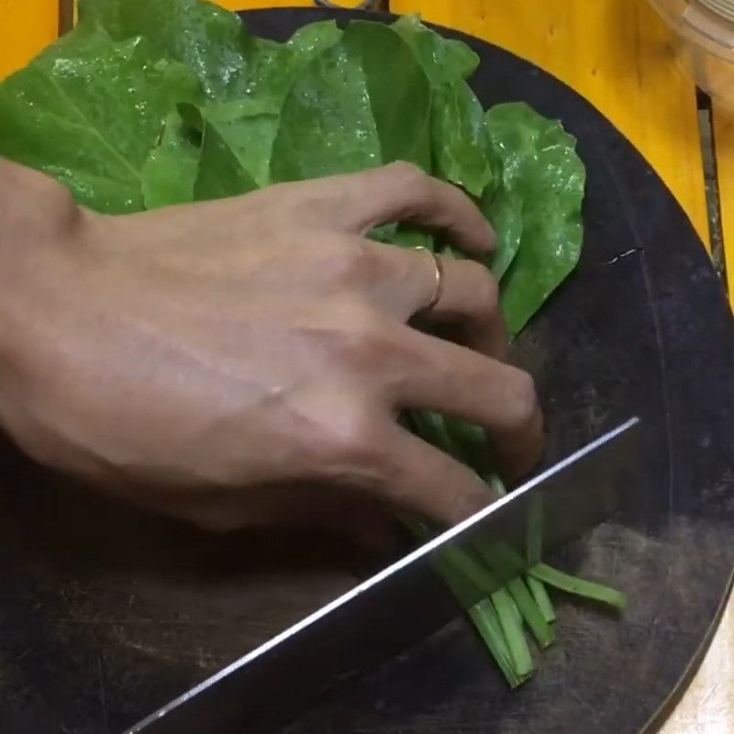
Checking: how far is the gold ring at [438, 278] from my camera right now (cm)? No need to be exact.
59

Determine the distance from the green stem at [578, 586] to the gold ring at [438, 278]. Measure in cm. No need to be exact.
13

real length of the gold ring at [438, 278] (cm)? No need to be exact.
2

